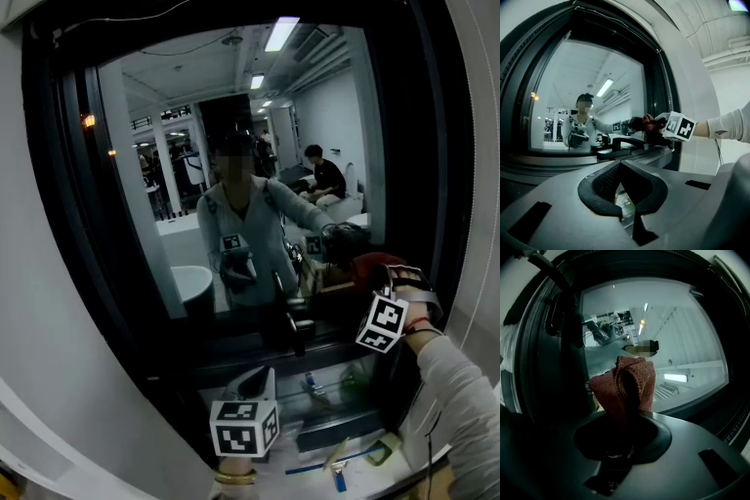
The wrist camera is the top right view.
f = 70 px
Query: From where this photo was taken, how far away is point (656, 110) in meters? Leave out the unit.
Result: 0.474
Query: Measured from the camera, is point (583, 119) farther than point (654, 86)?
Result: Yes
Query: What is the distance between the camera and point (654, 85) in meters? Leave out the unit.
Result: 0.482
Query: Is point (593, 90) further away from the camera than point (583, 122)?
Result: Yes
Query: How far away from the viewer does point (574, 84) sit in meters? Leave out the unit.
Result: 2.177
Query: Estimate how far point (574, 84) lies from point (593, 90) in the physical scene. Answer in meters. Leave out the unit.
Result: 0.812
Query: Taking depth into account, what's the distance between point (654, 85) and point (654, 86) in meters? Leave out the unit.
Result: 0.016
